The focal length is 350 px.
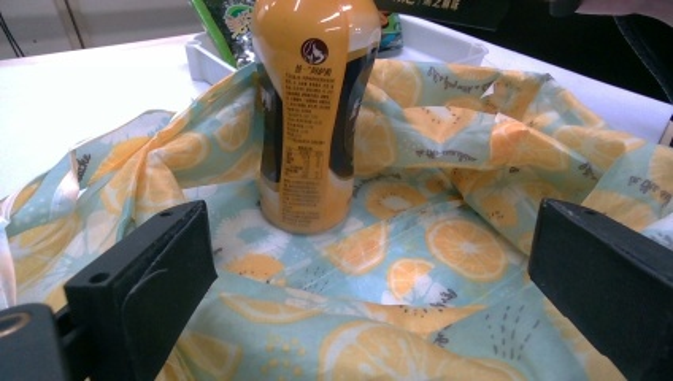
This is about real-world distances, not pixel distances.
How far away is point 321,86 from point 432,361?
0.12 m

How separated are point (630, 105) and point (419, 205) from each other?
0.40m

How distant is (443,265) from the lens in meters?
0.21

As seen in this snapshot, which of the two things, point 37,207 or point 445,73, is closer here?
point 37,207

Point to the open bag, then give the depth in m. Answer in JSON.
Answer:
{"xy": [443, 262], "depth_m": 0.208}

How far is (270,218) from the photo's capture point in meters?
0.21

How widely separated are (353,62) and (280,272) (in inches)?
4.59

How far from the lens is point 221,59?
34.6 cm

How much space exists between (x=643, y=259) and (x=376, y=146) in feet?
0.52

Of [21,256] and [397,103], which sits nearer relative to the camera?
[21,256]

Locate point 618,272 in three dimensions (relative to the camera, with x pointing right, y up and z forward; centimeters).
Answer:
(5.3, -1.5, 6.5)

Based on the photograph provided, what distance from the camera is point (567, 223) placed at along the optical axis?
0.08 m

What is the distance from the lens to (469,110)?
213mm

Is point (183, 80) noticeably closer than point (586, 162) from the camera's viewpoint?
No

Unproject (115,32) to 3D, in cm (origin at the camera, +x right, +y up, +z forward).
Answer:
(-79.7, 56.9, 122.9)

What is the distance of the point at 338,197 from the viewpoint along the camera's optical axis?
20.6 centimetres

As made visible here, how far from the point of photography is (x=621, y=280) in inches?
2.53

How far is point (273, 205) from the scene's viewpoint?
0.681 feet

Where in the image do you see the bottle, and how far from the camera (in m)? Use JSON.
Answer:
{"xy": [313, 119], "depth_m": 0.170}
